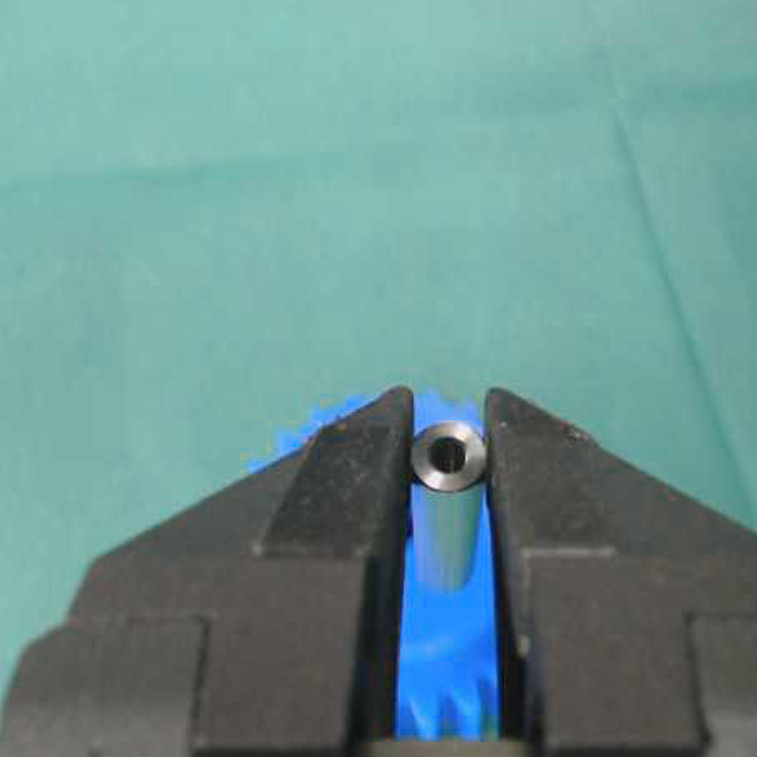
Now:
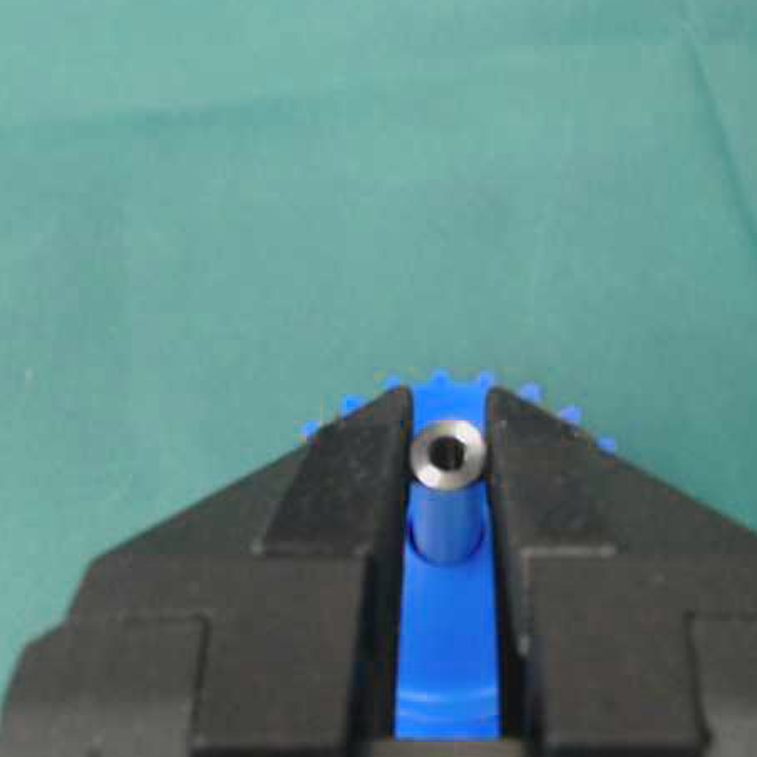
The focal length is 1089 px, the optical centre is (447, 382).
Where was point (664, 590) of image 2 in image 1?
on the gripper
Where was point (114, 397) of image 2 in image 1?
[112, 418]
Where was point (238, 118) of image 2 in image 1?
[222, 176]
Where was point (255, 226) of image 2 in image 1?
[237, 271]
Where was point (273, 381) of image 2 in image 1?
[252, 404]
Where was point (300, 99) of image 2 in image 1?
[277, 161]
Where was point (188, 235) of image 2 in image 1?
[178, 278]
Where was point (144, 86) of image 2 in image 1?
[140, 147]
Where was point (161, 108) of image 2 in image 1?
[155, 167]
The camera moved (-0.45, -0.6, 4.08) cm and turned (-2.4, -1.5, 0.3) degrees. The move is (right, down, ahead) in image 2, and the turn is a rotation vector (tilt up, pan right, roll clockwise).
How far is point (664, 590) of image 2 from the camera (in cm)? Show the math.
Match in image 1: it moves with the camera, so can't triangulate
Estimated depth ≈ 8.9 cm
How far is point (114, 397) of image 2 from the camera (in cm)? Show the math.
Match in image 1: (112, 418)
Lens distortion: small
Without the rotation = (112, 418) rotated by (2.4, 1.5, -0.3) degrees = (143, 374)
Parallax in x = 143 - 114 = 29 px
Pixels from centre = 143 - 447 = -304 px
Depth = (focal length · move right - pixels from centre · move ahead) / parallax = (1089 · (-0.45) - (-304) · 4.08) / 29 = (-490.05 - (-1240.32)) / 29 = 750.27 / 29 = 25.9 cm
